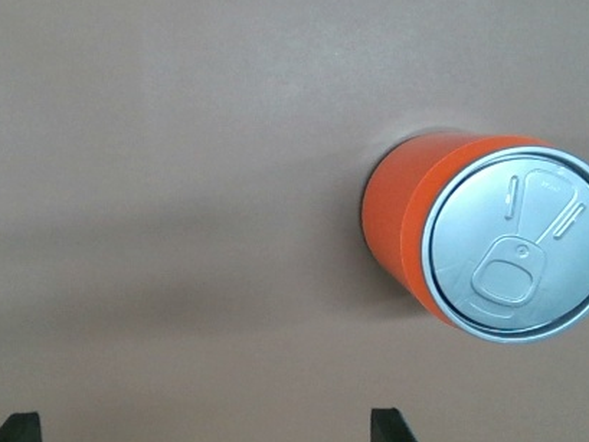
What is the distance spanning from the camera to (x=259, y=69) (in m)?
0.62

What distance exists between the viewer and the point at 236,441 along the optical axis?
2.310ft

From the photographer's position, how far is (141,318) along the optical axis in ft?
2.19

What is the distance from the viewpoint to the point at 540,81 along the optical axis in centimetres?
65.2

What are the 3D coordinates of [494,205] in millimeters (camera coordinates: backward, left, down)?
(-466, -161, -13)

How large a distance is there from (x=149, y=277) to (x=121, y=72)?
24.0 cm

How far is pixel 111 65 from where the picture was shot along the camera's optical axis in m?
0.61

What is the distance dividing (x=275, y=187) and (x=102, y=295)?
0.25 meters

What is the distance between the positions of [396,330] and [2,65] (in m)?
0.56

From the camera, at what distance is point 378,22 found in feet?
2.05

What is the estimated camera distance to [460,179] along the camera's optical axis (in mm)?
462

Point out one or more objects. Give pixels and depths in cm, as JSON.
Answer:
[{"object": "orange can", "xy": [516, 244], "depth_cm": 47.3}]

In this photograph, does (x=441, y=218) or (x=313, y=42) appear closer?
(x=441, y=218)

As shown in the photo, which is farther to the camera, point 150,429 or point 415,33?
point 150,429

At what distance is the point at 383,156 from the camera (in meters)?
0.65

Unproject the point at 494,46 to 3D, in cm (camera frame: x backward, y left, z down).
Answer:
(-64.1, -22.2, -19.5)

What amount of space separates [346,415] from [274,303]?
173 mm

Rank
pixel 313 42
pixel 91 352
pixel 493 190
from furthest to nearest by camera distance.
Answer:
pixel 91 352 → pixel 313 42 → pixel 493 190
